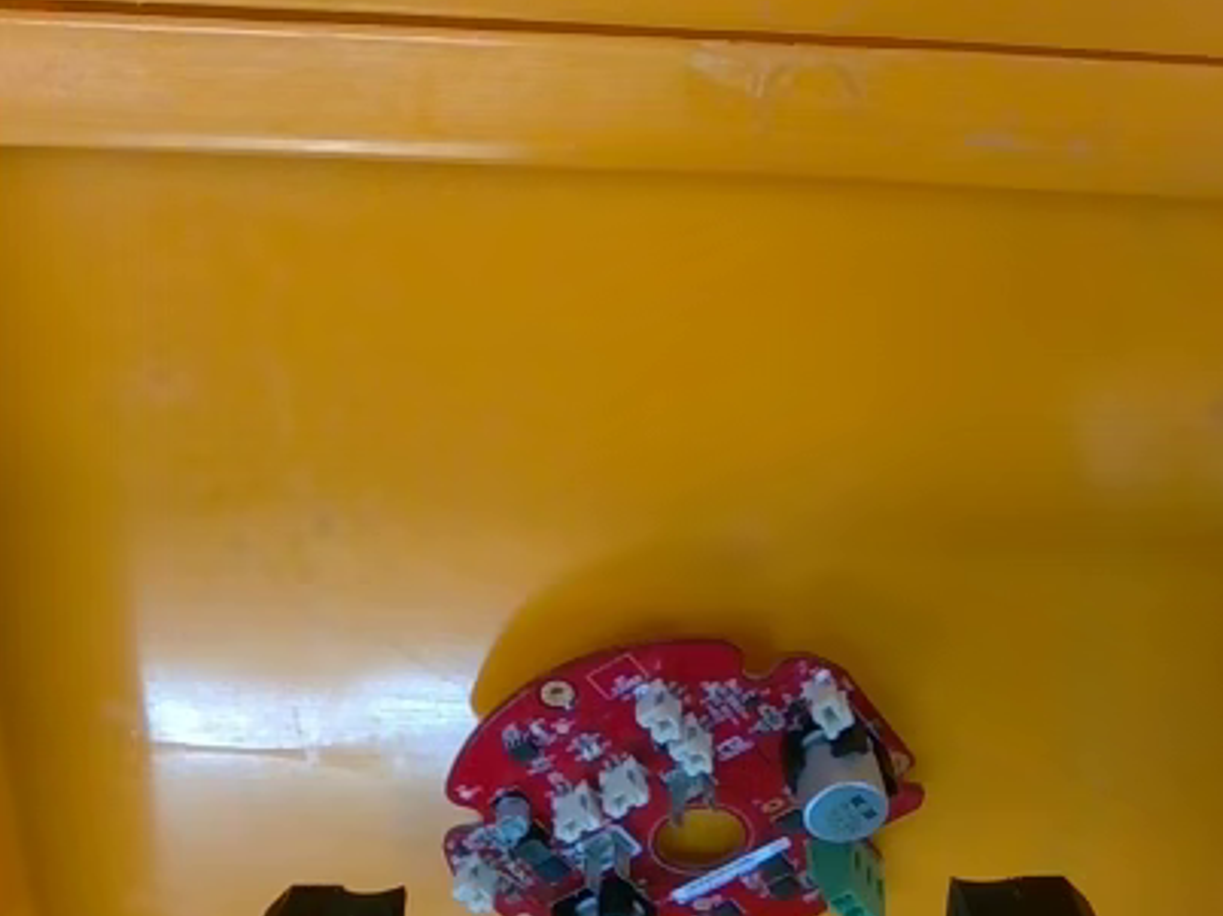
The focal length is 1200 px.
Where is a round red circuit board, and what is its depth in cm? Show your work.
Position in the image: (676, 801)
Edge pixels: (451, 873), (902, 745)
Apparent size = sqrt((902 - 451)^2 + (873 - 745)^2) = 469 px
Real size ≈ 9.3 cm
Depth = focal length * real size / apparent size = 1200 * 9.3 / 469 = 23.8 cm
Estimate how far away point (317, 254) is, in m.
0.21
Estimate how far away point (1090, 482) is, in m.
0.22
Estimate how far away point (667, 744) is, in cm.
22.0
